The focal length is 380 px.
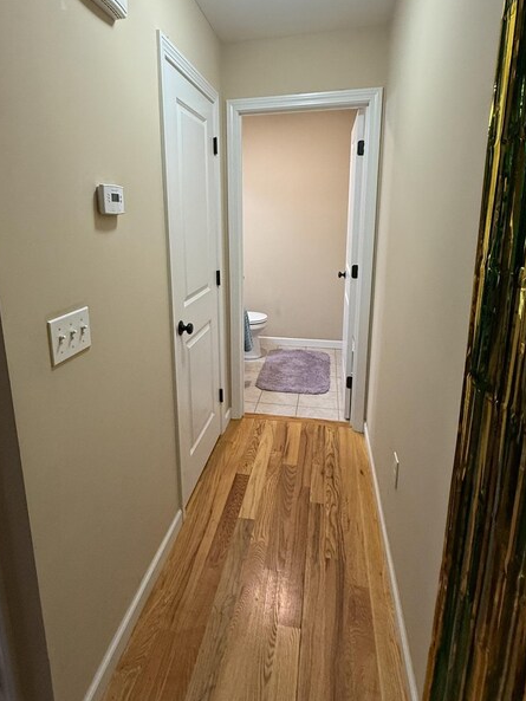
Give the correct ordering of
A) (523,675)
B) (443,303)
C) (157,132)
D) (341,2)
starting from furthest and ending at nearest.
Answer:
(341,2)
(157,132)
(443,303)
(523,675)

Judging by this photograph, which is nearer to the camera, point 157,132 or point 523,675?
point 523,675

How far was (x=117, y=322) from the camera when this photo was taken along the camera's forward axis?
1220mm

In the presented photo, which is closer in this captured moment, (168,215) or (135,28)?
(135,28)

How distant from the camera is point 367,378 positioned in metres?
2.61

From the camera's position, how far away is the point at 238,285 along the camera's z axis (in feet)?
8.28

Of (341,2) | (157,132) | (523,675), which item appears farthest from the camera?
(341,2)

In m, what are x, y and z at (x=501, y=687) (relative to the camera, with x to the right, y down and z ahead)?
(0.37, 0.52, 0.72)

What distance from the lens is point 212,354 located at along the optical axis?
7.66 ft

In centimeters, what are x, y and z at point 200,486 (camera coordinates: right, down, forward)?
(-36, 72, 221)

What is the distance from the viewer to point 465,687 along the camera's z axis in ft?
2.79

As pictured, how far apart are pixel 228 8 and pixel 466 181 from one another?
66.4 inches

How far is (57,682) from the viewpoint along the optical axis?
1076 millimetres

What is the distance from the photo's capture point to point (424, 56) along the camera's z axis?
125 centimetres

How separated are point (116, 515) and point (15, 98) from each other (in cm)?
123

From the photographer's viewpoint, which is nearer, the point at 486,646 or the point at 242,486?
the point at 486,646

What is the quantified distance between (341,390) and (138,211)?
96.8 inches

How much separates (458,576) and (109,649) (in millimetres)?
1115

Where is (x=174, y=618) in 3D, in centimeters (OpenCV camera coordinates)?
(-34, 96, 154)

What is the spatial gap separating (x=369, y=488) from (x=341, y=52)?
243cm

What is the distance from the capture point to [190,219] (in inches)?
70.9

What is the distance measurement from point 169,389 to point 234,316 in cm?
99

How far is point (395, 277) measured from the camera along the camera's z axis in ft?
5.84
